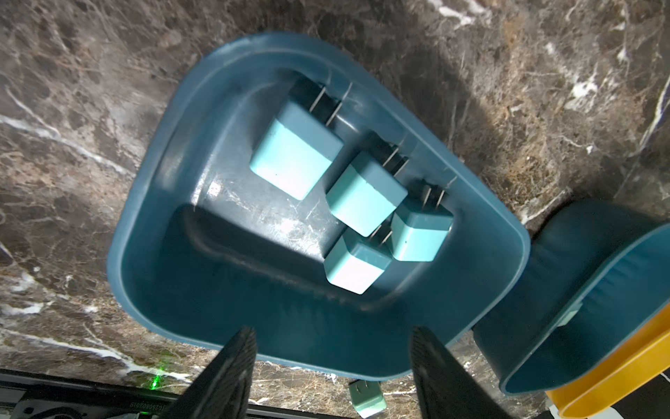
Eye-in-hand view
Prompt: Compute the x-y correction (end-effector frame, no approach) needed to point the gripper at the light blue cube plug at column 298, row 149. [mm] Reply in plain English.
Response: Slide 18 mm left and 54 mm up.

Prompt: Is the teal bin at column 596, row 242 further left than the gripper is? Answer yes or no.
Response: No.

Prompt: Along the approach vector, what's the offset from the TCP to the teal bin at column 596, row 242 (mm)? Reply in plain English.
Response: 110 mm forward.

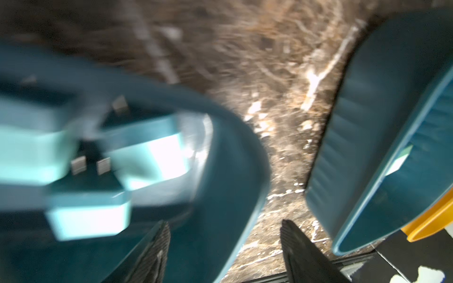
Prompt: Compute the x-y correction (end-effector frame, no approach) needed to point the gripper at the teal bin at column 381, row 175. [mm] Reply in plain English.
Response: Slide 114 mm right and 14 mm up.

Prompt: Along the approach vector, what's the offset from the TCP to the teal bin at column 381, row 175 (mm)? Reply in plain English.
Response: 28 mm forward.

